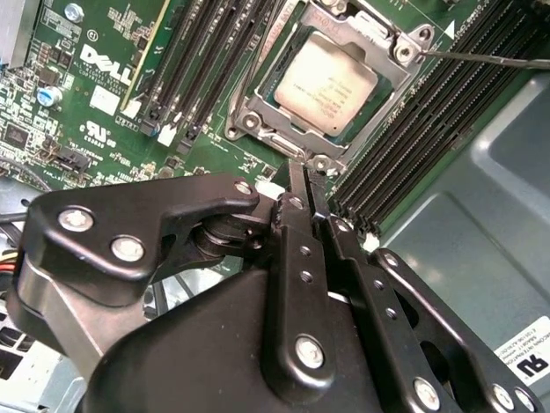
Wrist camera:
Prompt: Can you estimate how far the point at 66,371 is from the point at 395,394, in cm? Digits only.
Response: 16.8

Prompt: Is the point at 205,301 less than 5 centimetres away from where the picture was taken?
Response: No

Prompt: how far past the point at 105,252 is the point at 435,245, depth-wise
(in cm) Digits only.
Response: 12.5

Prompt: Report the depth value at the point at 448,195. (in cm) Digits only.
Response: 19.9

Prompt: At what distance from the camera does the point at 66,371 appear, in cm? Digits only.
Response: 16.9

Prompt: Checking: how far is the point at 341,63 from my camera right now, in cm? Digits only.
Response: 17.0

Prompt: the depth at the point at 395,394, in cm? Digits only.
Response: 6.6

